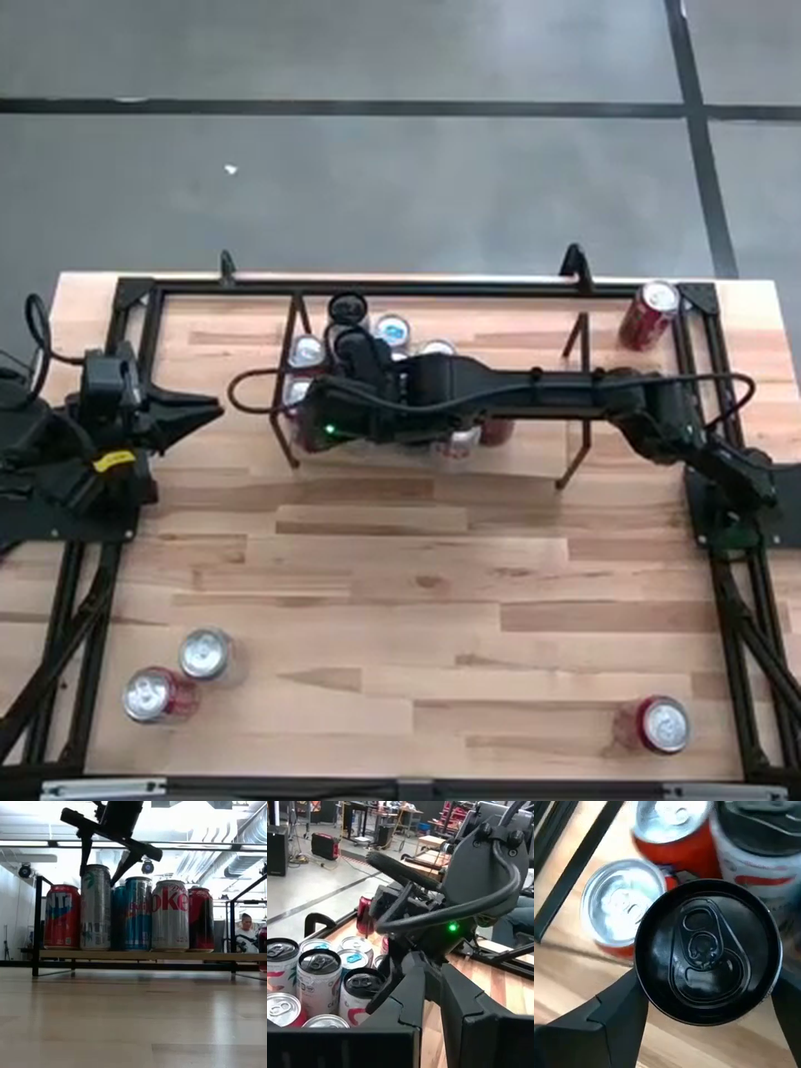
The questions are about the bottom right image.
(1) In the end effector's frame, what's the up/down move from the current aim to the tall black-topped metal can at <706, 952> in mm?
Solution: up 18 mm
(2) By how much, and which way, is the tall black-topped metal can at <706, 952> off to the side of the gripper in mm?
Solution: left 6 mm
